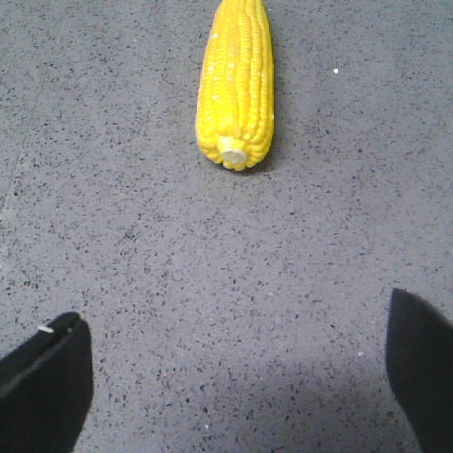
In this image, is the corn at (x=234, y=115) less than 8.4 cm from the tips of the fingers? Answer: no
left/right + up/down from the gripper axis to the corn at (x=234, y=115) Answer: left 0.4 cm, up 2.8 cm
